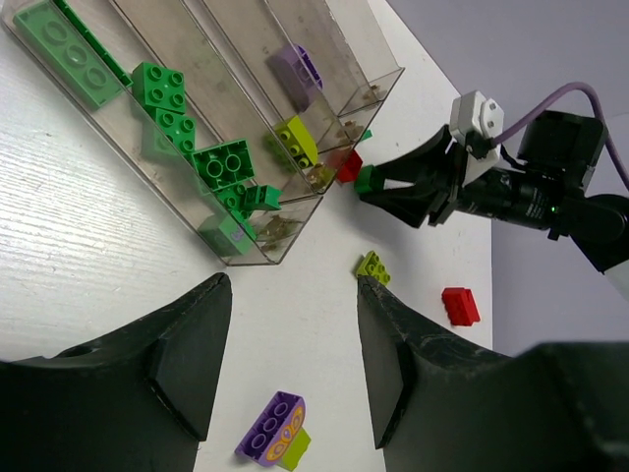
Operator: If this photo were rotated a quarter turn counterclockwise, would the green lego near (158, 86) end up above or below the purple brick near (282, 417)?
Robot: Below.
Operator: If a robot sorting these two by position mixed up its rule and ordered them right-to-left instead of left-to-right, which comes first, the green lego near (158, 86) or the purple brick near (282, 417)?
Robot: The purple brick.
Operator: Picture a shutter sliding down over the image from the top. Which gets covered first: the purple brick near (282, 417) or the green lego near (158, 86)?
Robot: The green lego.
